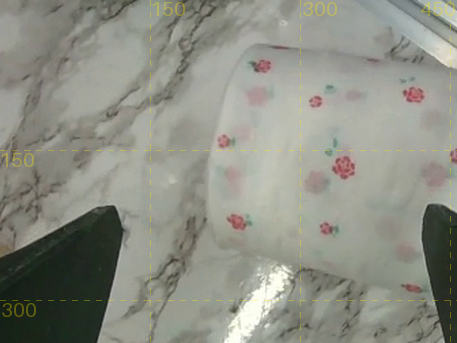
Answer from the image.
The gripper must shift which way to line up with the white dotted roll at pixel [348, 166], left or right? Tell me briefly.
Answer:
The white dotted roll at pixel [348, 166]? right.
